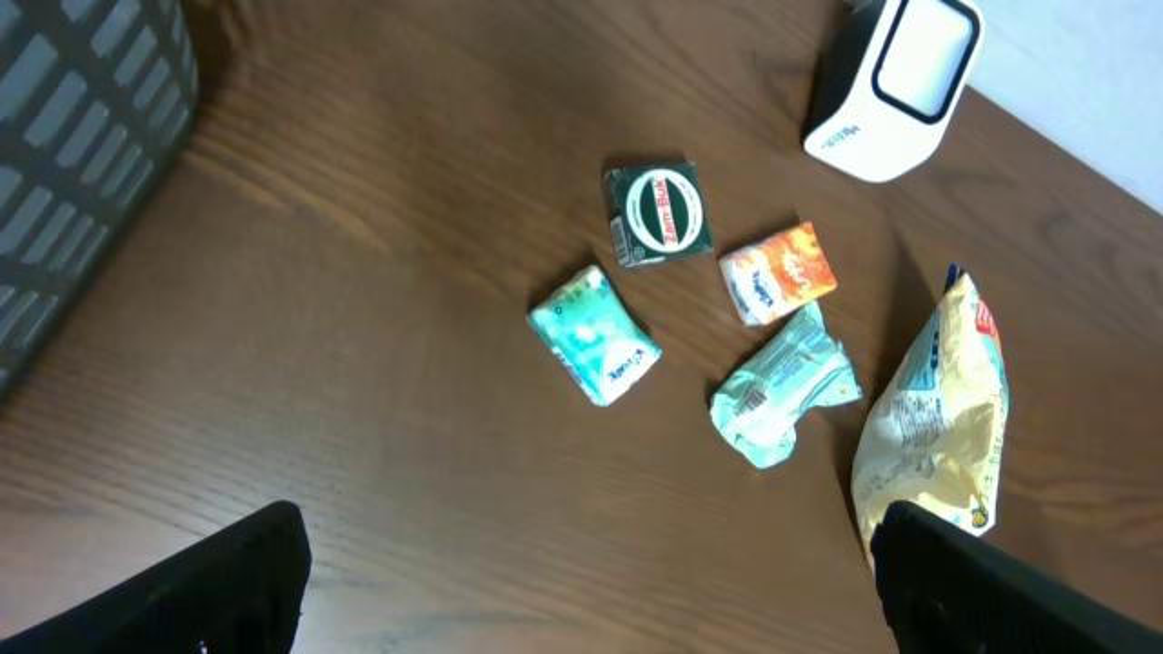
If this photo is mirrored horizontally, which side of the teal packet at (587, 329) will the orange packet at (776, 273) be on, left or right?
left
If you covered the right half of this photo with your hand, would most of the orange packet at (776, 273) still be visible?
no
